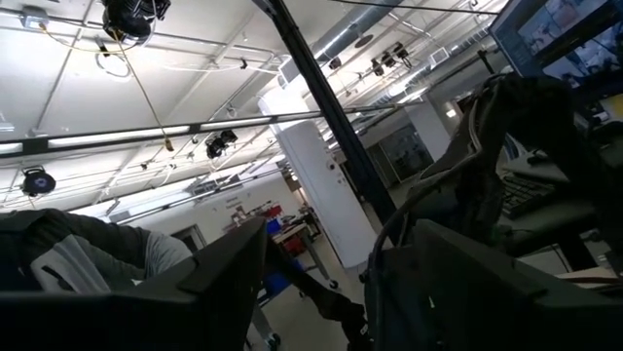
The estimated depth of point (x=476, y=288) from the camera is 7.2 centimeters.
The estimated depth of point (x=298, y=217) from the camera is 525.4 centimeters.
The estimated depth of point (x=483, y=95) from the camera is 37.7 centimeters.
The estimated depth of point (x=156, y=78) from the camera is 320.4 centimeters.
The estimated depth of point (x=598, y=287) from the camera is 57.1 centimeters.
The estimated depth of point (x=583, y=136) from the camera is 42.8 centimeters.
